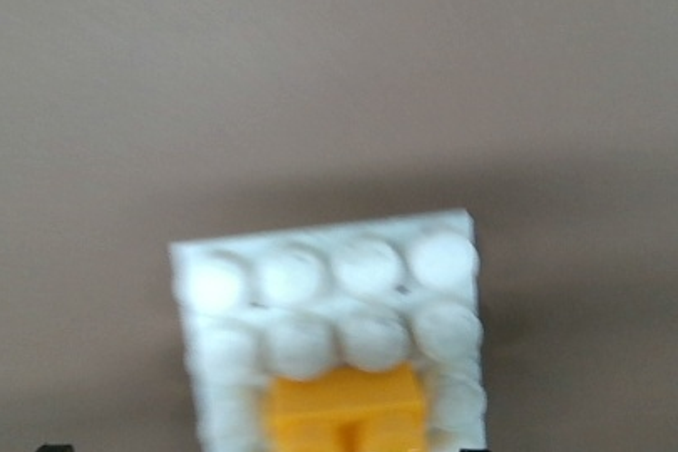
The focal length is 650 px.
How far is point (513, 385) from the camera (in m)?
0.30
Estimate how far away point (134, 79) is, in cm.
27.2
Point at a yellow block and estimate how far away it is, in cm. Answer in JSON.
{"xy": [344, 424], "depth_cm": 25.4}
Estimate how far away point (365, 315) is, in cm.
27.6
